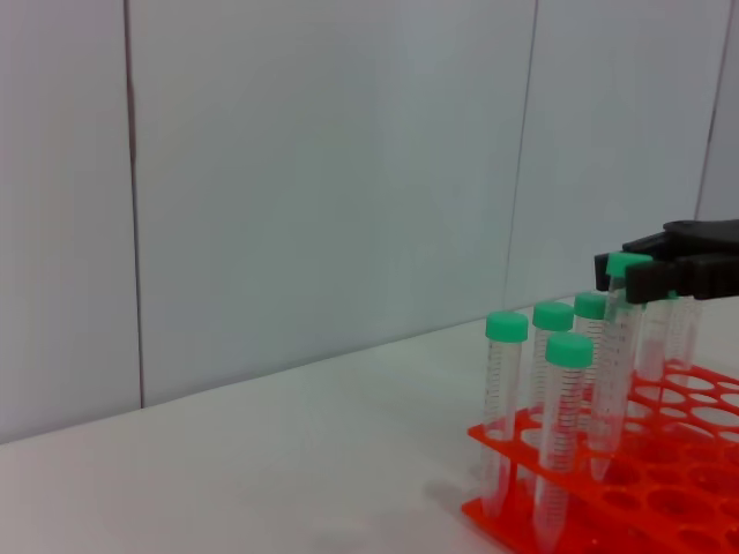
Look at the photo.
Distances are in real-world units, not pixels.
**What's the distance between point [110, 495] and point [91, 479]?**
about 0.9 inches

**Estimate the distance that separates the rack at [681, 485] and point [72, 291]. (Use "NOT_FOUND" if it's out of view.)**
about 14.6 inches

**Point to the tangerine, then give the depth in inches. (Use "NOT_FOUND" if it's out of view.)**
NOT_FOUND

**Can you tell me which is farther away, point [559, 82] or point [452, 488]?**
point [559, 82]

